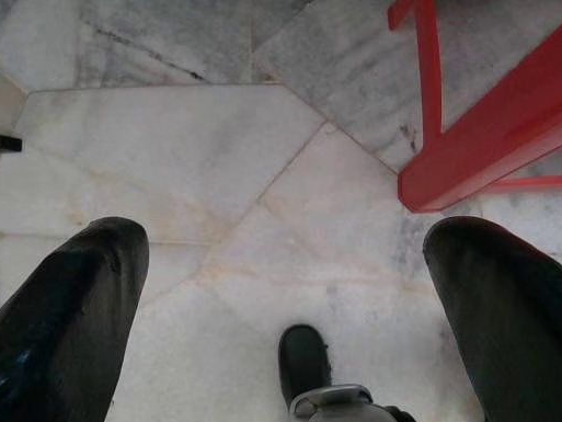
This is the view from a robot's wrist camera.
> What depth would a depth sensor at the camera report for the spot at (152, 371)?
Looks like 63.4 cm.
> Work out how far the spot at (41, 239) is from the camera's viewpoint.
Approximately 66.5 cm.
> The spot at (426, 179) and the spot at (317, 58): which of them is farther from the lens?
The spot at (317, 58).
